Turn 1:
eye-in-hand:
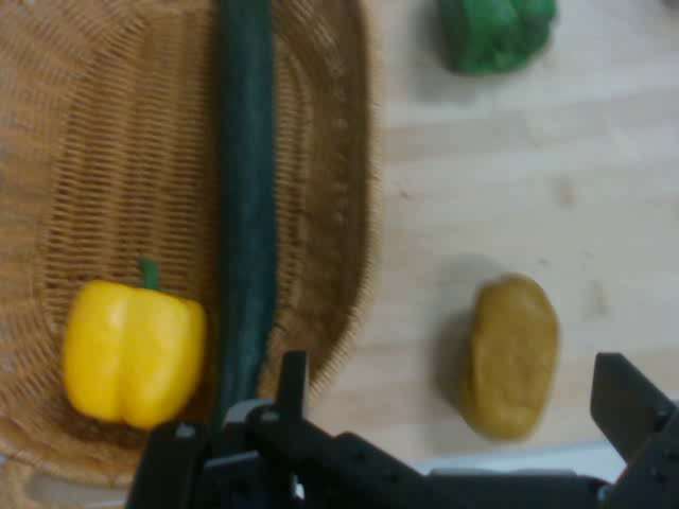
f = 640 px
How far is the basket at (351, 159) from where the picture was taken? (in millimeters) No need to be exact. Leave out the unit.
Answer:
386
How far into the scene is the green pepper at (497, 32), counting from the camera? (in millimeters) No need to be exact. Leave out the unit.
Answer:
398
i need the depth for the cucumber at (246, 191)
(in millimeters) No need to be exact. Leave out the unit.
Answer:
378
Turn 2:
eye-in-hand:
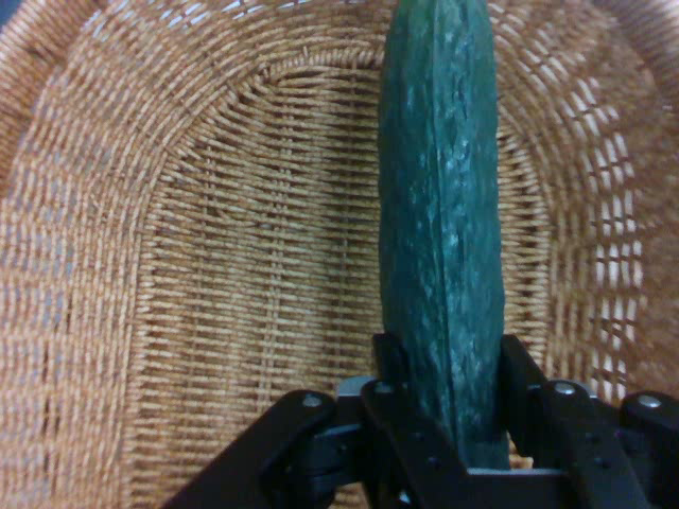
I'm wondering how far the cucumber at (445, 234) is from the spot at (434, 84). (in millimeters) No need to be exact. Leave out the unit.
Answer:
39
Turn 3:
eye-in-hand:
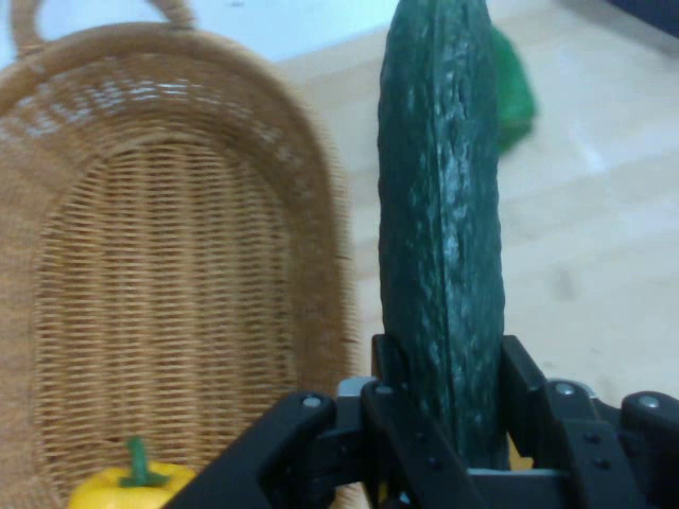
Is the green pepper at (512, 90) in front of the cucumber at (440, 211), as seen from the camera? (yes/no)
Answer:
No
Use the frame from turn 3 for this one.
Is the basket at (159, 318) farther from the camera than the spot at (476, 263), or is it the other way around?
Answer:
basket at (159, 318)
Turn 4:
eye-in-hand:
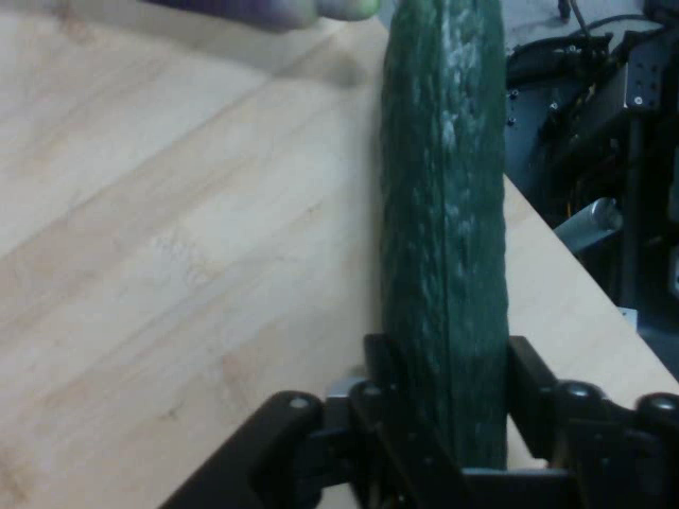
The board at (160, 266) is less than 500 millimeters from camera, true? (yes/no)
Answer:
Yes
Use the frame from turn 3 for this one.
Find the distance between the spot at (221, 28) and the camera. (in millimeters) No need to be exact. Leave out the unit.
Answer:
444
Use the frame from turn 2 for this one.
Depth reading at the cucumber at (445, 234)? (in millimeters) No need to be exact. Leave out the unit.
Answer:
159
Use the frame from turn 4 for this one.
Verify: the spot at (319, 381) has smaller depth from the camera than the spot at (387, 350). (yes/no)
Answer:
No
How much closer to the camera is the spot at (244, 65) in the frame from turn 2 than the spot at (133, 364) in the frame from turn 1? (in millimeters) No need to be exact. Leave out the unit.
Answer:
72
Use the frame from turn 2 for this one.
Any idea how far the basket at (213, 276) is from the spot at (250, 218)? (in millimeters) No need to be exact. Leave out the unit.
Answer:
29
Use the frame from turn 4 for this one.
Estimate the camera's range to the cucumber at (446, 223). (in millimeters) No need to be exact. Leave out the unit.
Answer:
161
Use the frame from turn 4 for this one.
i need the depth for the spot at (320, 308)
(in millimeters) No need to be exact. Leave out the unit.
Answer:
225
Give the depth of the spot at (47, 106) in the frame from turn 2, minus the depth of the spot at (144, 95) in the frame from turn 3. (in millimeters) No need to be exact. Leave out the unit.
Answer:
-171
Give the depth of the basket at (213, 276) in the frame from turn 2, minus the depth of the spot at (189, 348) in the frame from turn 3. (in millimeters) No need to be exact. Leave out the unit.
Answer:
-133
